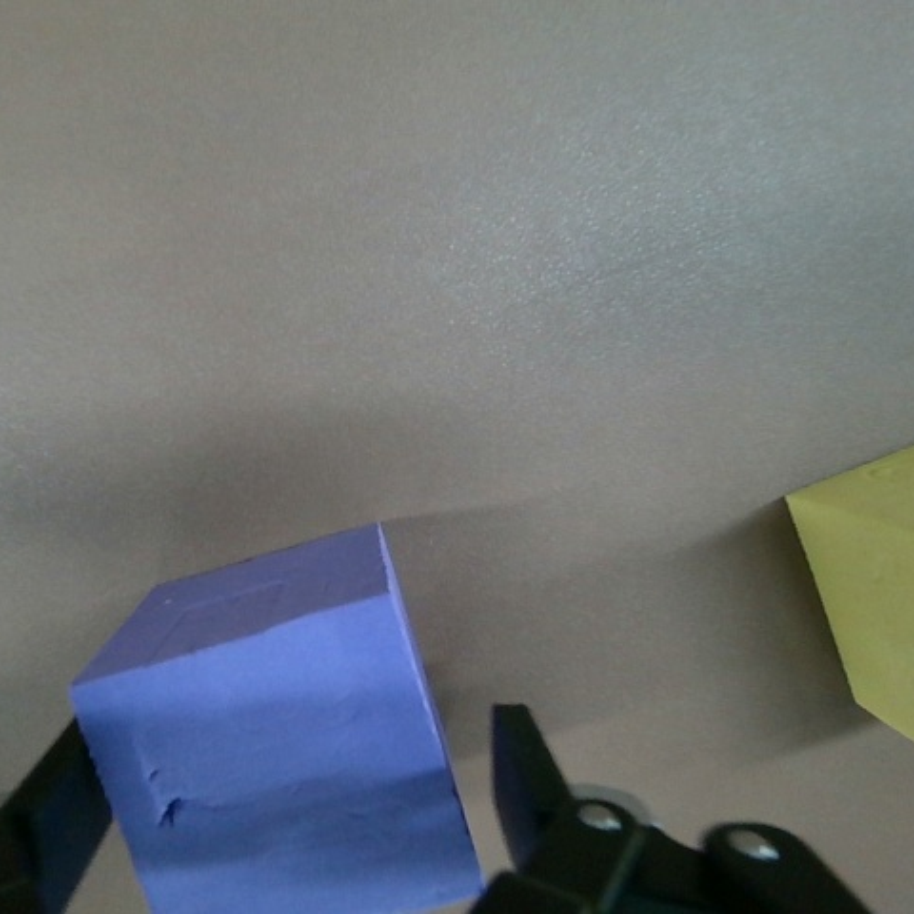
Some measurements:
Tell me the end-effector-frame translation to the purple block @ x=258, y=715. left: 0.2 in, then up: 0.7 in, then back: 1.3 in
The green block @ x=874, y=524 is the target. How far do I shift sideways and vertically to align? right: 4.6 in, then up: 1.9 in
